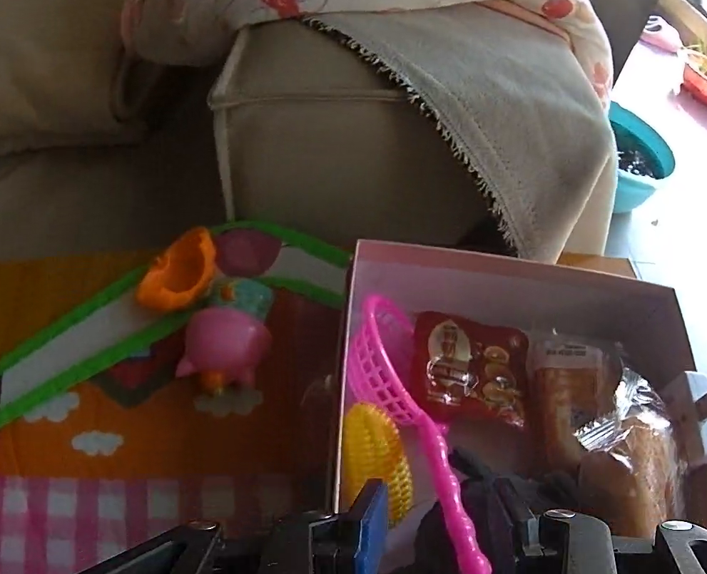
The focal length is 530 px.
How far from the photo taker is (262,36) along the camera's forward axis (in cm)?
31.4

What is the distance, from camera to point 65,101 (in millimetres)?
440

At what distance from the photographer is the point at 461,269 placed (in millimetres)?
293

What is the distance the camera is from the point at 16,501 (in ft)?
0.800

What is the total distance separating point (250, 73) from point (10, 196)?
35.8 cm

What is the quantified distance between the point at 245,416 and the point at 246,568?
0.213 meters

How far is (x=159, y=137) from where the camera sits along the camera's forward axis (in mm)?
544

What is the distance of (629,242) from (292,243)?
3.666ft

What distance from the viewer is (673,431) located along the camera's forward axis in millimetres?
233

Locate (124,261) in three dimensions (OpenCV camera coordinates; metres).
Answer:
(-0.166, -0.023, 0.363)

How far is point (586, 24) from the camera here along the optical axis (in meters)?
0.344

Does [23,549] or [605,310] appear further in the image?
[605,310]

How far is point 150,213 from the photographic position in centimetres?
48.2

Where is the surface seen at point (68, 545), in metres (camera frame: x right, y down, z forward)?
(-0.161, 0.130, 0.235)

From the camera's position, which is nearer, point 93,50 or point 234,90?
point 234,90

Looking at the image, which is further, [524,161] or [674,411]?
[524,161]

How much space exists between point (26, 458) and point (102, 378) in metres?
0.069

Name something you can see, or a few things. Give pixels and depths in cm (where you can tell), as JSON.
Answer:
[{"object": "orange cup", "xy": [176, 269], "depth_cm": 32.7}, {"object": "wrapped bread roll", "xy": [605, 419], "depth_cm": 21.3}, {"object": "pink pig toy", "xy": [219, 348], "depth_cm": 28.4}, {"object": "pink toy net", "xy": [412, 411]}, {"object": "beige sofa", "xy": [327, 141], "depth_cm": 31.3}, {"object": "pink box", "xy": [661, 305], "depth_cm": 29.0}]
